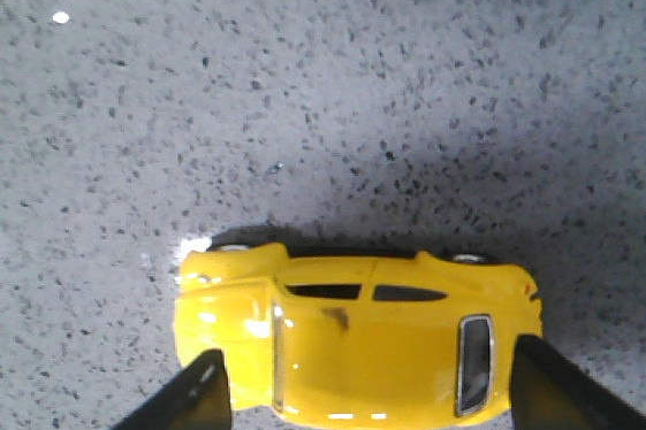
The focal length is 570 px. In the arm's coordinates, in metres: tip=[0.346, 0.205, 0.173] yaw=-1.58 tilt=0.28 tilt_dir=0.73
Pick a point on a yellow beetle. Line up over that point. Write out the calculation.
Yellow beetle: pixel (370, 344)
Where the gripper would land: (395, 349)
Gap right in the picture: about -0.006 m
Gap up in the picture: about 0.001 m
Picture right, in the arm's axes = (cos(yaw), sin(yaw)) = (cos(-1.58), sin(-1.58)) = (-0.009, -1.000)
Picture up, in the arm's axes = (-sin(yaw), cos(yaw)) = (1.000, -0.009)
Move = gap right * picture right + gap up * picture up = -0.006 * (-0.009, -1.000) + 0.001 * (1.000, -0.009) = (0.001, 0.006) m
Goal = tip + move = (0.346, 0.205) + (0.001, 0.006) = (0.347, 0.211) m
Distance to move = sqrt(0.001^2 + 0.006^2) = 0.006 m
Already lined up (within 0.02 m)? 0.006 < 0.02, so yes
